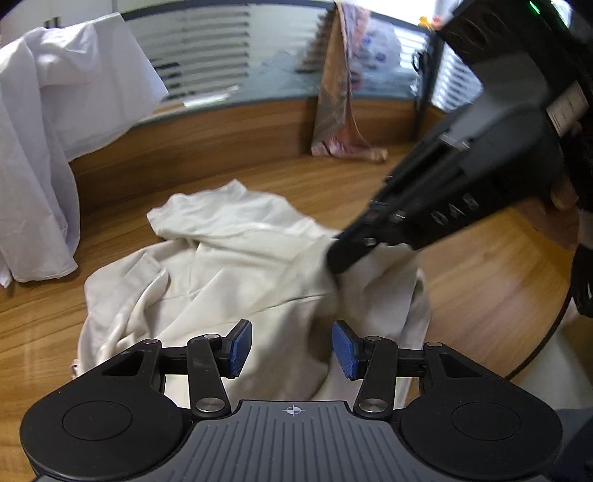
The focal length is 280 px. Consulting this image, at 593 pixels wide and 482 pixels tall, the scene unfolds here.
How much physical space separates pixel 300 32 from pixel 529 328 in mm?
631

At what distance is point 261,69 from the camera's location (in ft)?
1.338

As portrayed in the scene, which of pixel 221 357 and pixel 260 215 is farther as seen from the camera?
pixel 260 215

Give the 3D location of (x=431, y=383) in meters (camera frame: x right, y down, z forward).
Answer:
(0.038, 0.038, 0.066)

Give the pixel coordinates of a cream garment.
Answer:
[237,267]

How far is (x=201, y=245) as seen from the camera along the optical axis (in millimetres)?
370

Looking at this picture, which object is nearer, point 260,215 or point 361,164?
point 260,215

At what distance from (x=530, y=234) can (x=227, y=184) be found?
673mm

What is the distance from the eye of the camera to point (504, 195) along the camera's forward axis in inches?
3.54

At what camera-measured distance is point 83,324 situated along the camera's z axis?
27.2 centimetres

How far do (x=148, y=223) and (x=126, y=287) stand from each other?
0.433 ft

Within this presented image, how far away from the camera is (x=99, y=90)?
27.0 centimetres

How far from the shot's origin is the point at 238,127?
0.471 metres

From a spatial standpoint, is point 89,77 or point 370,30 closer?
point 89,77

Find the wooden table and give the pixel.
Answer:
(44, 319)

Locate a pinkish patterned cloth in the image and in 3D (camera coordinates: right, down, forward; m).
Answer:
(341, 111), at (0.083, -0.267, 0.481)

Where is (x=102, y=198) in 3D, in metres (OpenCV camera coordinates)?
(-0.356, -0.096, 0.408)

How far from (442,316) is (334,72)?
0.448 meters

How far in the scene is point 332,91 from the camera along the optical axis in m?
0.460

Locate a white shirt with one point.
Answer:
(55, 148)

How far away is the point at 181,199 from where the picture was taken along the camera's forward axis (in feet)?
1.262
